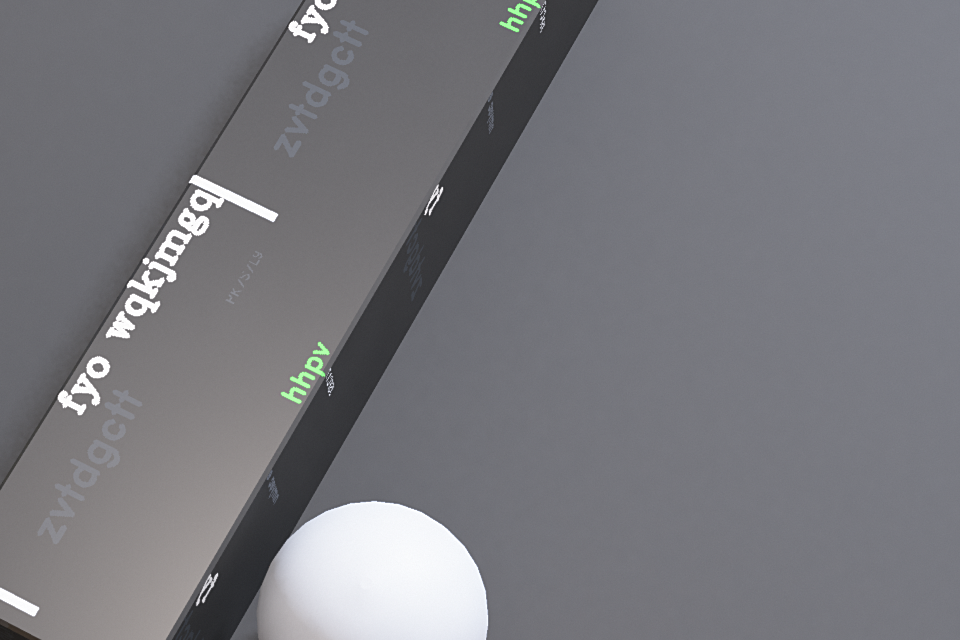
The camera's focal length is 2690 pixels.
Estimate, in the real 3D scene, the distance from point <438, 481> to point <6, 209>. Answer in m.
0.108

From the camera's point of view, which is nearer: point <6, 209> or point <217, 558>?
point <217, 558>

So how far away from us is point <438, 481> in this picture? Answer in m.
0.531

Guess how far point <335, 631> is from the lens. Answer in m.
0.478

